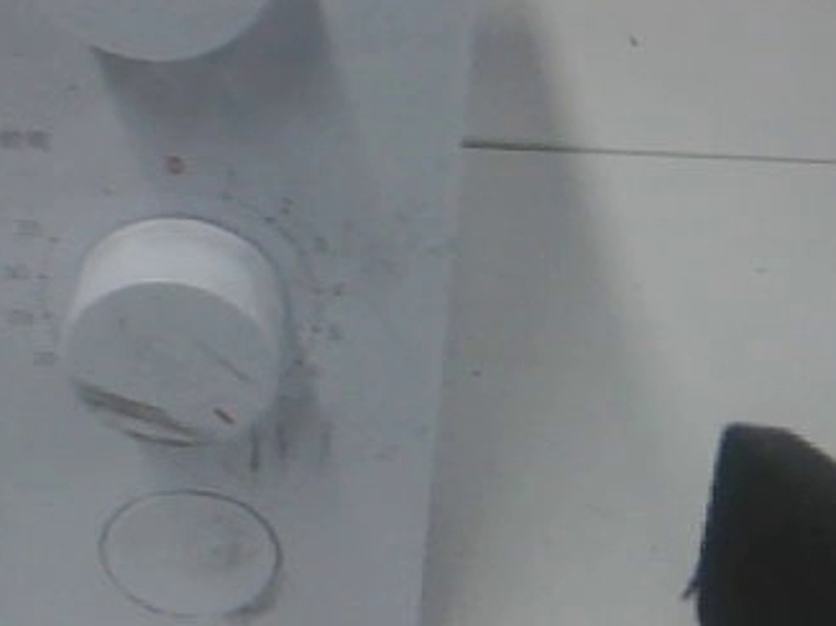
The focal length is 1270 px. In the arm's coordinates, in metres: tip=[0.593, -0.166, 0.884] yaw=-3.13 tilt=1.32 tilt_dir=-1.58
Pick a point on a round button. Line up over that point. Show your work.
Round button: pixel (190, 553)
Going straight down, the gripper lands: below the image
Error right in the image: about -0.017 m
Error up in the image: about 0.089 m
Image right, in the arm's axes = (cos(yaw), sin(yaw)) = (cos(-3.13), sin(-3.13)) = (-1.000, -0.012)
Image up, in the arm's axes = (-sin(yaw), cos(yaw)) = (0.012, -1.000)
Move = error right * image right + error up * image up = -0.017 * (-1.000, -0.012) + 0.089 * (0.012, -1.000) = (0.018, -0.089) m
Target = tip + move = (0.593, -0.166) + (0.018, -0.089) = (0.611, -0.255) m
Length of the move = sqrt(0.018^2 + (-0.089)^2) = 0.091 m
Lined up to begin with (within 0.02 m)? 0.091 >= 0.02, so no
